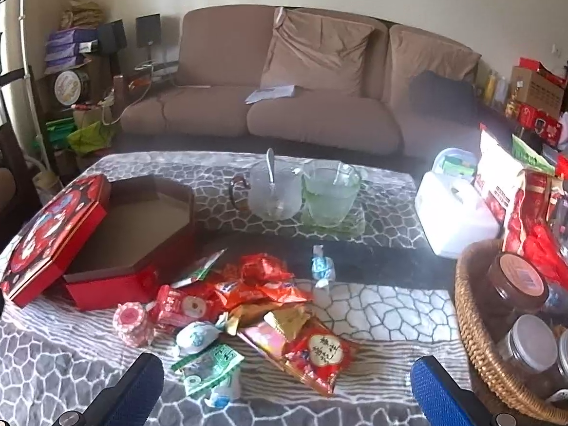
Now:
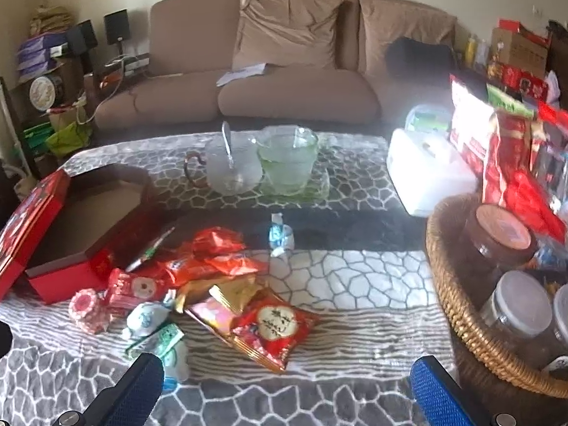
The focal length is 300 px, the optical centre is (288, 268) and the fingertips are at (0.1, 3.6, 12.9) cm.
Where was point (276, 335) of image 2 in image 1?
[325, 362]
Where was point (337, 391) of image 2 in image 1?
[374, 413]
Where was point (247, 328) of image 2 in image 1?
[299, 354]
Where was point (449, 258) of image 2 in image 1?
[475, 300]
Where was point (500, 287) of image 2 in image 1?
[515, 328]
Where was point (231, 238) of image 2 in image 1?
[279, 266]
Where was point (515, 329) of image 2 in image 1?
[526, 365]
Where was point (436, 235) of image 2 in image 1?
[464, 279]
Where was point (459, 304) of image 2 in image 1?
[482, 342]
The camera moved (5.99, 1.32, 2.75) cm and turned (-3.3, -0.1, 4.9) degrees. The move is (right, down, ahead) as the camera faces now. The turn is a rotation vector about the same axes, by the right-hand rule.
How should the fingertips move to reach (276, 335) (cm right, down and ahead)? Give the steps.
Match in image 1: (325, 362)
Lens distortion: small
Corrected for the turn = (325, 362) rotated by (3.3, 0.1, -4.9) degrees = (332, 340)
Shift in x = 332 - 276 = 56 px
Pixels from centre = 332 - 288 = 44 px
Depth = (focal length × move right - pixels from centre × move ahead) / shift = (300 × 5.99 - 44 × 2.75) / 56 = (1797 - 121) / 56 = 1676 / 56 = 29.9 cm
Right of the camera = (x - centre x) × depth / focal length = (276 - 288) × 29.9 / 300 = -1.2 cm
Down from the camera = (y - centre y) × depth / focal length = (335 - 268) × 29.9 / 300 = 6.7 cm
Offset = (right, down, depth) - fingertips = (-1.2, 6.7, 29.9) - (0.1, 3.6, 12.9) = (-1.3, 3.1, 17.0) cm
Between the fingers? no
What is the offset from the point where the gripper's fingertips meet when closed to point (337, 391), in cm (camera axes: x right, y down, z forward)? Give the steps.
Match in image 1: (374, 413)
Lens distortion: too large to triangulate
Depth by eye ≈ 27.6 cm
Right of the camera ≈ 4.9 cm
Down from the camera ≈ 12.2 cm
Offset = (right, down, depth) - fingertips = (4.9, 12.2, 27.6) - (0.1, 3.6, 12.9) = (4.8, 8.6, 14.7) cm
Between the fingers? no
